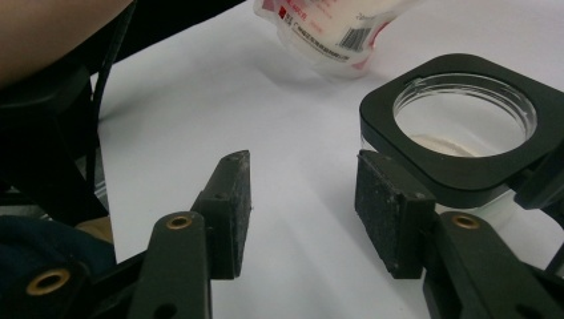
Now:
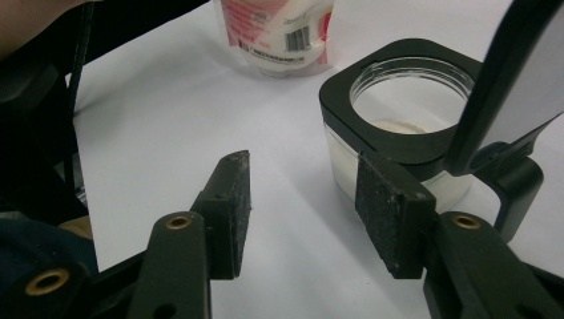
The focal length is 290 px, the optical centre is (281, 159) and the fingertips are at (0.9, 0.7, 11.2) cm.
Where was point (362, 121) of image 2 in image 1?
[403, 135]
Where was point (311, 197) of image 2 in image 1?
[339, 211]
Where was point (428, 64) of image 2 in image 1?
[478, 81]
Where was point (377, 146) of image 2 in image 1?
[419, 164]
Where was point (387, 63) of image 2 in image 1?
[432, 78]
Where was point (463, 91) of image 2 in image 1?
[517, 112]
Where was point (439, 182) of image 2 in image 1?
[491, 209]
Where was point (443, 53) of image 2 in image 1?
[495, 71]
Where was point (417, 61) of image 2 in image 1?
[464, 78]
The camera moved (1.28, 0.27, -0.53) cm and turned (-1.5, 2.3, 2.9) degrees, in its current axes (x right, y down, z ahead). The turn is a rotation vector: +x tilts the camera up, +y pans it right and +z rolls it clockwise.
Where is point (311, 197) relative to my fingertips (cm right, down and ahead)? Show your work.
Match in image 1: (339, 211)
Lens distortion: small
Without the rotation = (339, 211) rotated by (1.5, -2.3, -2.9) degrees = (329, 200)
Shift in x = 329 - 311 = 18 px
Pixels from centre = 329 - 281 = 48 px
Depth = (focal length · move right - pixels from centre · move ahead) / shift = (290 · 1.28 - 48 · (-0.53)) / 18 = (371.2 - (-25.44)) / 18 = 396.64 / 18 = 22.0 cm
Right of the camera = (x - centre x) · depth / focal length = (311 - 281) · 22.0 / 290 = 2.3 cm
Down from the camera = (y - centre y) · depth / focal length = (197 - 159) · 22.0 / 290 = 2.9 cm
From the fingertips = (right, down, depth) - fingertips = (2.3, 2.9, 22.0) - (0.9, 0.7, 11.2) = (1.4, 2.2, 10.8) cm
Between the fingers? no
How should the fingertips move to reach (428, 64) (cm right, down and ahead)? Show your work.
Match in image 1: (478, 81)
Lens distortion: small
Without the rotation = (478, 81) rotated by (1.5, -2.3, -2.9) degrees = (459, 65)
Shift in x = 459 - 428 = 31 px
Pixels from centre = 459 - 281 = 178 px
Depth = (focal length · move right - pixels from centre · move ahead) / shift = (290 · 1.28 - 178 · (-0.53)) / 31 = (371.2 - (-94.34)) / 31 = 465.54 / 31 = 15.0 cm
Right of the camera = (x - centre x) · depth / focal length = (428 - 281) · 15.0 / 290 = 7.6 cm
Down from the camera = (y - centre y) · depth / focal length = (64 - 159) · 15.0 / 290 = -4.9 cm
From the fingertips = (right, down, depth) - fingertips = (7.6, -4.9, 15.0) - (0.9, 0.7, 11.2) = (6.7, -5.6, 3.8) cm
Between the fingers? no
